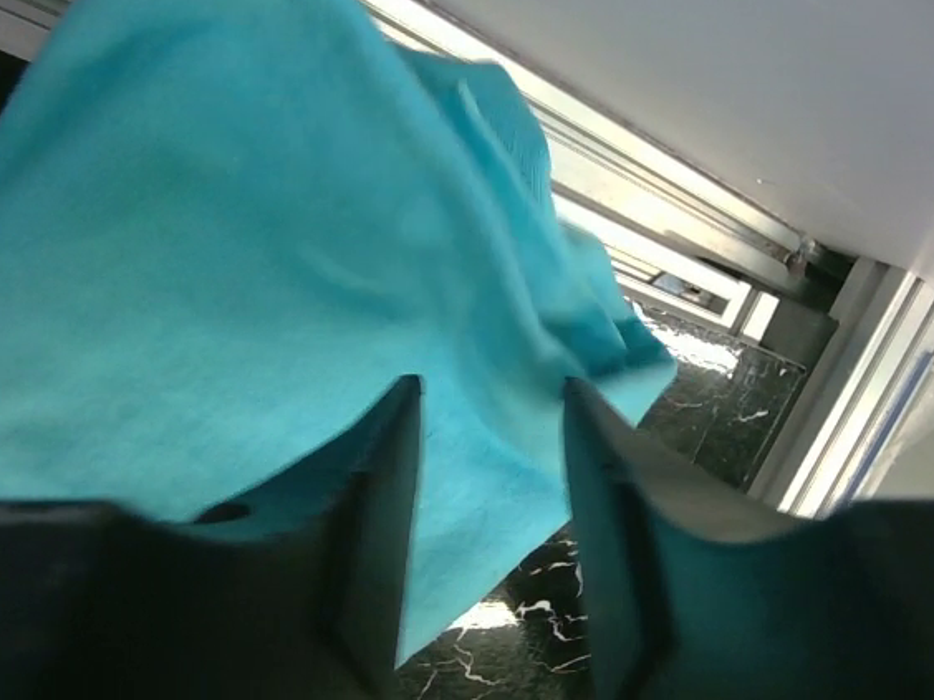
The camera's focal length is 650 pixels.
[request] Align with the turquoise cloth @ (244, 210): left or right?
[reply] Left
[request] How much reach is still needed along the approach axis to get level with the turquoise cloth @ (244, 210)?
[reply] 47 mm
